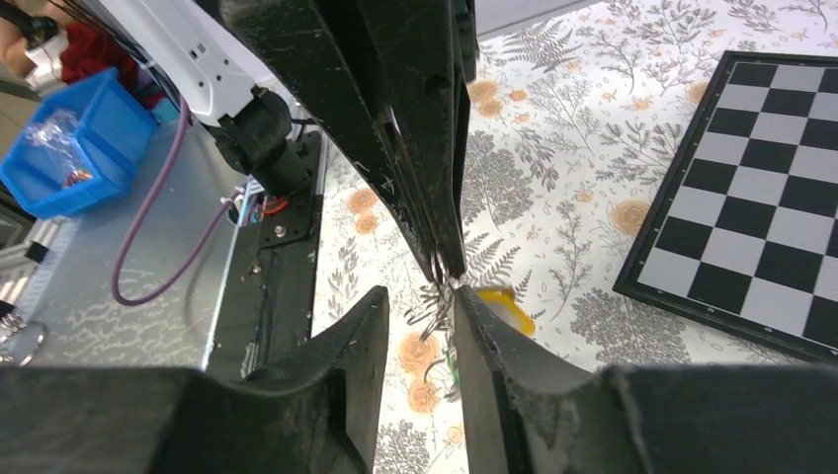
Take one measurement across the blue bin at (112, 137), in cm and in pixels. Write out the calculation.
Actual size: about 25.1 cm
Opposite edges: (16, 198), (141, 105)
Apparent size = sqrt((141 - 16)^2 + (198 - 105)^2) = 156 px
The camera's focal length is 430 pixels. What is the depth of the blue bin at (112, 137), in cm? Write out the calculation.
Depth = focal length * actual size / apparent size = 430 * 25.1 / 156 = 69.2 cm
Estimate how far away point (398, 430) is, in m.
0.359
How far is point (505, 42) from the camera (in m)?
0.622
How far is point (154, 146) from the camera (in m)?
0.781
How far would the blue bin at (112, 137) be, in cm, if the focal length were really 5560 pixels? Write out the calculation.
Depth = focal length * actual size / apparent size = 5560 * 25.1 / 156 = 894.6 cm
